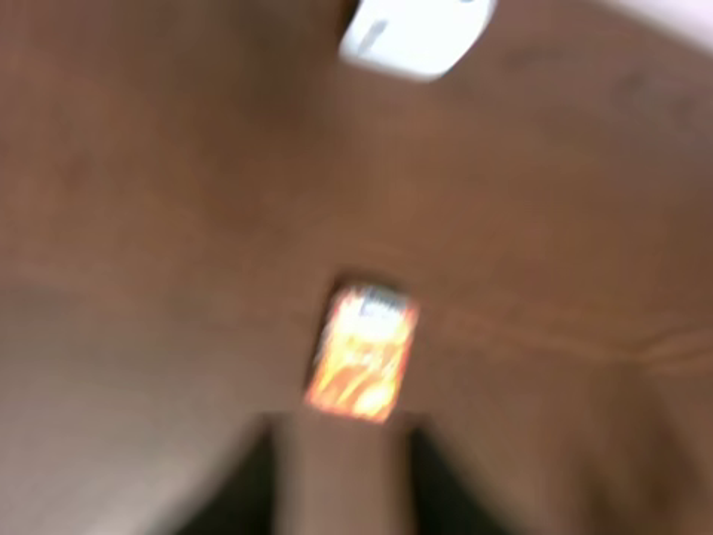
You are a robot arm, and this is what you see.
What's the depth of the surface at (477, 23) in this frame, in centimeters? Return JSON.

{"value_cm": 33}

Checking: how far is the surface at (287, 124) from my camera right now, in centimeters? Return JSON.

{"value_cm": 32}

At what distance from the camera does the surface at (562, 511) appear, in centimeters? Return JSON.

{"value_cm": 40}

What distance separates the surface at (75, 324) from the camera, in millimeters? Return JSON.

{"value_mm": 269}

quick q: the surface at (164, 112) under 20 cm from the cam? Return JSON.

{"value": false}

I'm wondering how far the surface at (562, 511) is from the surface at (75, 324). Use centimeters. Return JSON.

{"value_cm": 39}

